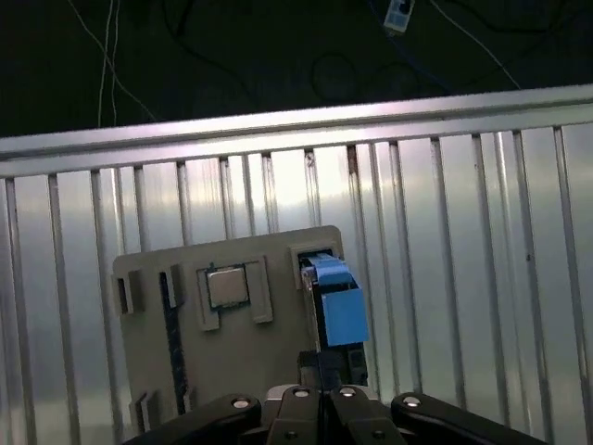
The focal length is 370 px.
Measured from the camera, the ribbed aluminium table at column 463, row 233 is 0.347 m away.
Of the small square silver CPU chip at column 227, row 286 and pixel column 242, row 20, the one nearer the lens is the small square silver CPU chip at column 227, row 286.
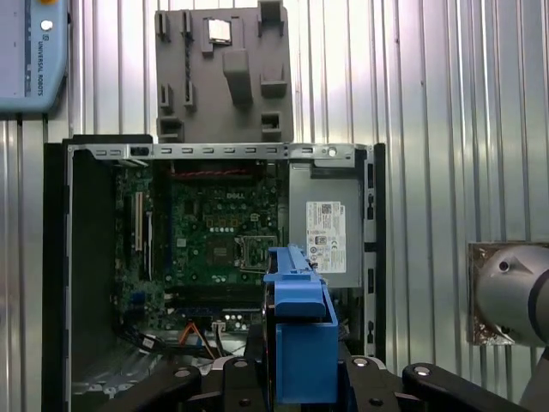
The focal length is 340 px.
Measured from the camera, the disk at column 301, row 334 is 0.117 m away.
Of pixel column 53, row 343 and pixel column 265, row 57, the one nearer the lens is pixel column 53, row 343.
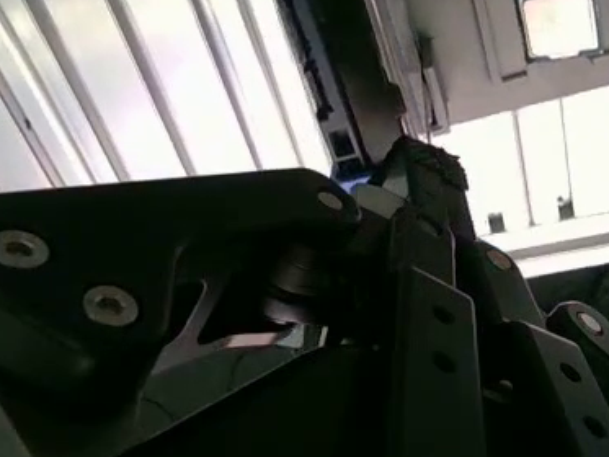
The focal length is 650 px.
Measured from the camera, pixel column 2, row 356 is 0.072 m away.
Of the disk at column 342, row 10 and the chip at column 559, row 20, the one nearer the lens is the disk.
